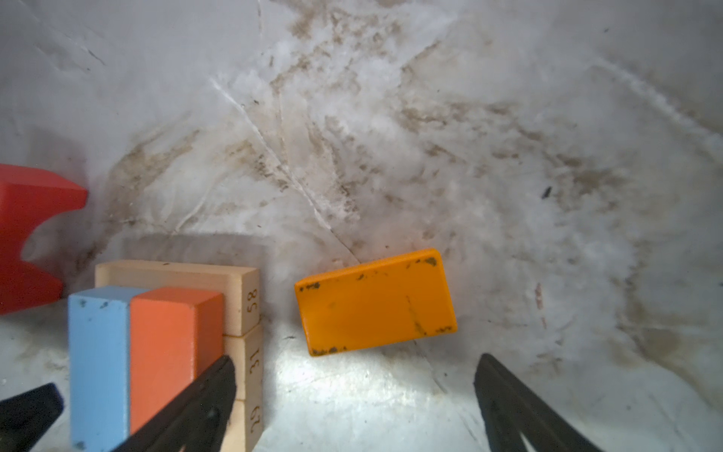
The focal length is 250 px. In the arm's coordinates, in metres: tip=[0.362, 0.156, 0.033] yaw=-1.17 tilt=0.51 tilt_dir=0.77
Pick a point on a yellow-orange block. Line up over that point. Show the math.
Yellow-orange block: at (375, 301)
Where the gripper would land: (361, 346)
Offset right in the picture ≈ 0.009 m
Offset up in the picture ≈ 0.023 m
Picture right, in the arm's axes = (cos(yaw), sin(yaw)) = (cos(-1.17), sin(-1.17)) = (0.390, -0.921)
Picture up, in the arm's axes = (-sin(yaw), cos(yaw)) = (0.921, 0.390)
Move = offset right × picture right + offset up × picture up = 0.009 × (0.390, -0.921) + 0.023 × (0.921, 0.390) = (0.025, 0.001) m
New position = tip + move = (0.362, 0.156) + (0.025, 0.001) = (0.387, 0.157) m
Length of the move = √(0.025² + 0.001²) = 0.025 m
Lined up before moving (within 0.02 m)? 0.025 ≥ 0.02, so no
